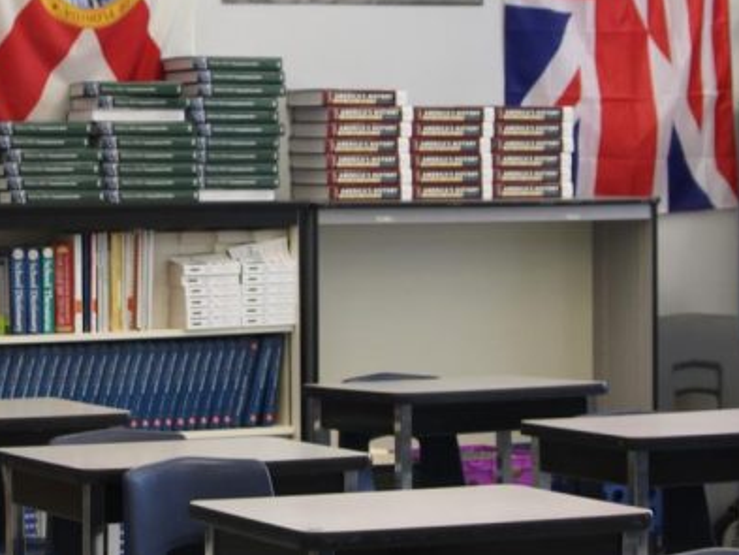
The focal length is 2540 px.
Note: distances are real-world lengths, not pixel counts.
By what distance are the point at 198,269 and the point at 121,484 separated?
2625mm

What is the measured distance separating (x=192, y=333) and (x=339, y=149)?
79 cm

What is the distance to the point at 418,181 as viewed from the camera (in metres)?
8.38

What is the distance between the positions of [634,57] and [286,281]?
6.02 feet

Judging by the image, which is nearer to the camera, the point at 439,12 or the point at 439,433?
the point at 439,433

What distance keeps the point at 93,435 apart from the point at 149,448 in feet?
0.94

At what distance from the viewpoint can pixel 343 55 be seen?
8.63m

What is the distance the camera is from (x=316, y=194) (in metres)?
8.27

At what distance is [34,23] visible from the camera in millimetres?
7999

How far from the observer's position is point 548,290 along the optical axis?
360 inches

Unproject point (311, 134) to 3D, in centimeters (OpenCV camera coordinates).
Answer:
(-19, -47, 828)

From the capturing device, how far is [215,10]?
8.36 m

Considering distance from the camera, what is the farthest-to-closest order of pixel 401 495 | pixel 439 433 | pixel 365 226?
pixel 365 226, pixel 439 433, pixel 401 495

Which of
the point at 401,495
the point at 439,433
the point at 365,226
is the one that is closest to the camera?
the point at 401,495

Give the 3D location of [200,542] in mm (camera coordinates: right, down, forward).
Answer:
(-347, 543, 5198)

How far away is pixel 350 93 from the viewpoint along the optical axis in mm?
8229

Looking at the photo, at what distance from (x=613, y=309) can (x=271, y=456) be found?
3.55m

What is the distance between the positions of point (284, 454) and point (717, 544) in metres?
3.19

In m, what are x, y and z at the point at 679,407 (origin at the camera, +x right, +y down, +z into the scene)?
(1.09, 0.46, 9.02)

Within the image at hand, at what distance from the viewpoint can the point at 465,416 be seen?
23.5ft

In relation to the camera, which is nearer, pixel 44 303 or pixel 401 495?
pixel 401 495

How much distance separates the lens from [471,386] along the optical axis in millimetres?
7175
